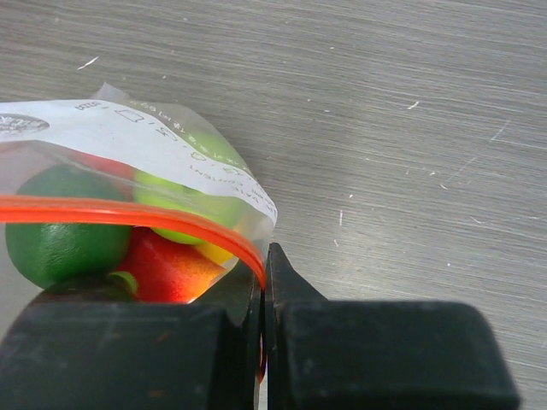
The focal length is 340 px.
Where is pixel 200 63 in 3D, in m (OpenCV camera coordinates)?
(-0.071, -0.151, 0.346)

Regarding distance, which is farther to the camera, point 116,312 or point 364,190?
point 364,190

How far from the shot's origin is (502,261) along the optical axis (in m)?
0.34

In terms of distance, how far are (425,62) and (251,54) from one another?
0.18 metres

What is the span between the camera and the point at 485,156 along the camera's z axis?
34.0cm

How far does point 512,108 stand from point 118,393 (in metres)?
0.42

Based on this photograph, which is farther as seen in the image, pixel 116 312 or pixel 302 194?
pixel 302 194

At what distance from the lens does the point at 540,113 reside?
337mm

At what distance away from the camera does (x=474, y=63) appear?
336 millimetres

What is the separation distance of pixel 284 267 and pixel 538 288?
0.37 meters

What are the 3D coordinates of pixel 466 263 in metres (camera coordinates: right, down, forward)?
(0.205, 0.057, 0.346)

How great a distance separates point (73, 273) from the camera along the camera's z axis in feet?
0.39

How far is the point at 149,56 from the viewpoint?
1.141ft

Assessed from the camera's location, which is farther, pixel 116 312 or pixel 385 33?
pixel 385 33

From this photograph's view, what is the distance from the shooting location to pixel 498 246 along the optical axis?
1.128ft

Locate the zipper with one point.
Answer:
(128, 213)

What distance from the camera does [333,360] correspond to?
0.03 metres

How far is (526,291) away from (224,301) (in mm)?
388
